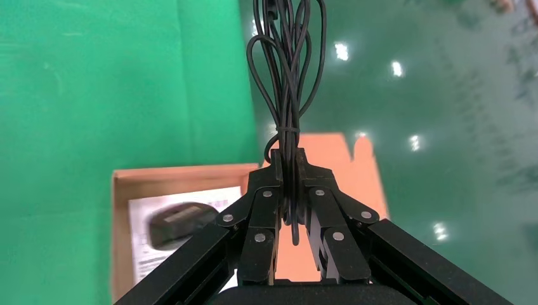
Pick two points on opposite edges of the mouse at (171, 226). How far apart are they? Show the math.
Physical span: about 7.7 cm
Edges: (149, 241), (207, 204)
Span in pixels = sqrt((207 - 149)^2 + (241 - 204)^2) = 69 px
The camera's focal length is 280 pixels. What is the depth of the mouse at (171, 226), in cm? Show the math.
Depth = focal length * physical span / span in pixels = 280 * 7.7 / 69 = 31.2 cm
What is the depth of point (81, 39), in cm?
35.1
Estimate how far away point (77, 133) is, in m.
0.32
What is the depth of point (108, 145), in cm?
33.4
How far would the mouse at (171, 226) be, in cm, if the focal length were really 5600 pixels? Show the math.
Depth = focal length * physical span / span in pixels = 5600 * 7.7 / 69 = 624.9 cm
